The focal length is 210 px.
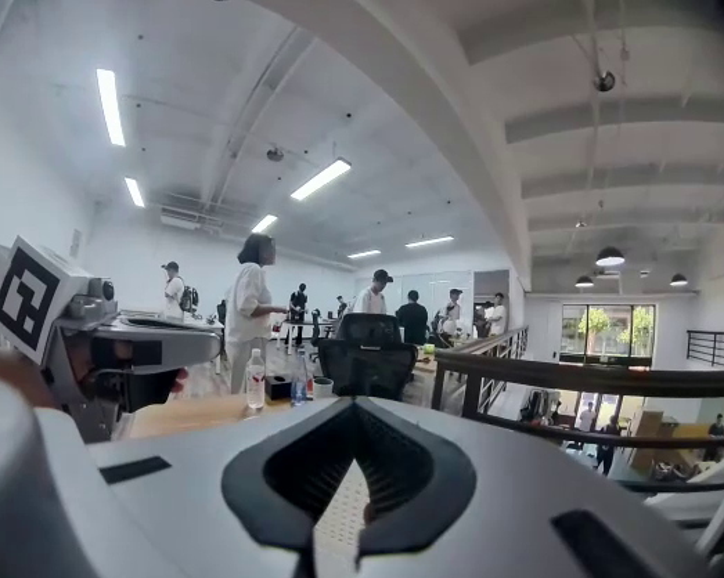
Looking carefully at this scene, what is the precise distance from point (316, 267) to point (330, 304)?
119.8 centimetres

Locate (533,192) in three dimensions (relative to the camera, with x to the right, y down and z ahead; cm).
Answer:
(311.1, -175.4, 302.4)

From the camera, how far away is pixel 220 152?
256.0 centimetres

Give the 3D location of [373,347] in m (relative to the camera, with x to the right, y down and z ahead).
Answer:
(0.055, 0.288, 0.999)

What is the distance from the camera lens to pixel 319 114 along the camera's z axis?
2237mm

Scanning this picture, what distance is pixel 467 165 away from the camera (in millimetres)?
1183

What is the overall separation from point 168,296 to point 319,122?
313.8 centimetres

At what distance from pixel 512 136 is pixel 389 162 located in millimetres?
1908

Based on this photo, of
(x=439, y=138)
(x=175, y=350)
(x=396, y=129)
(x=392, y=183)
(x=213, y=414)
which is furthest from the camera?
(x=392, y=183)

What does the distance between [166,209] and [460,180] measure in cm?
615.7

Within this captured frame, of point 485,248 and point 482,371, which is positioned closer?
point 482,371

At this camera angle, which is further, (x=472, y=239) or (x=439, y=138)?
(x=472, y=239)

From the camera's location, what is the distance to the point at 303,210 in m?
4.862

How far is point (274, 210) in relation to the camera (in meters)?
4.797

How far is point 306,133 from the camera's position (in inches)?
100.65

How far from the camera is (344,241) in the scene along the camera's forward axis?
20.318 ft

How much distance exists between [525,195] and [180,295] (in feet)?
19.070

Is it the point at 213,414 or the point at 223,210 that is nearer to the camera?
the point at 213,414

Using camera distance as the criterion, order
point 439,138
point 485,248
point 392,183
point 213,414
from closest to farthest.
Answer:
1. point 213,414
2. point 439,138
3. point 392,183
4. point 485,248

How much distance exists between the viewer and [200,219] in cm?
400.1

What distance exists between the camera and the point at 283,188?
3.933 metres

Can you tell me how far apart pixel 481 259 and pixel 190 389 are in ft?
19.531

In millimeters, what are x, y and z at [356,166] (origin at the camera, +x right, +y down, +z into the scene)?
(-84, -2115, 3331)
